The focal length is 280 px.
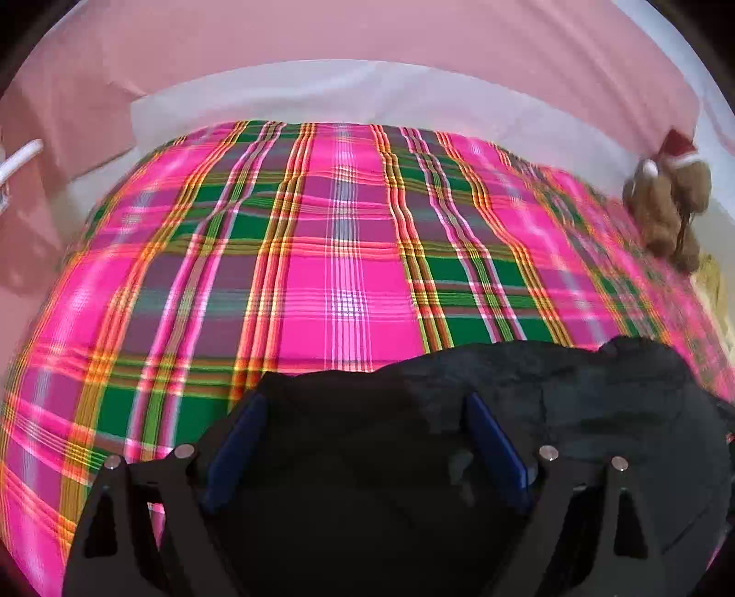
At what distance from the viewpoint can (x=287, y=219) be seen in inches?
10.72

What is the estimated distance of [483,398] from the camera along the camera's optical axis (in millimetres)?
101

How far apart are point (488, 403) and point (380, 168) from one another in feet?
1.16

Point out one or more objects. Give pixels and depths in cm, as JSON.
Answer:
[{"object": "plaid bedspread", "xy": [345, 256], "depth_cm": 25.2}]

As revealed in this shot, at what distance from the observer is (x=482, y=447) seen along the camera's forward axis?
9.2 centimetres

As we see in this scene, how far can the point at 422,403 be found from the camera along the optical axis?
12.6cm

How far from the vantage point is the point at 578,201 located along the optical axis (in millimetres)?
460

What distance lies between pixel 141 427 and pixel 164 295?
113 millimetres

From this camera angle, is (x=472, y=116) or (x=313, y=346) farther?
(x=472, y=116)

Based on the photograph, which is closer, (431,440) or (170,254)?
(431,440)

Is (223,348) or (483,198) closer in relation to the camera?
(223,348)

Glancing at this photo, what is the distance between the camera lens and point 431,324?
0.712 ft

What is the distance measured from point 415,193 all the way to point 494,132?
383mm

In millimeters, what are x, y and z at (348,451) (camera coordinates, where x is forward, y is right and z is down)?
(110, -6, 58)

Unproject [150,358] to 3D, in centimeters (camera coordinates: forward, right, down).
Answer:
(16.1, -15.5, 3.1)

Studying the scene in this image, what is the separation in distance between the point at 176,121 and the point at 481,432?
29.44 inches

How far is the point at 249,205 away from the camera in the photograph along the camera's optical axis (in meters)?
0.28

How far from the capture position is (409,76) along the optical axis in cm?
40.9
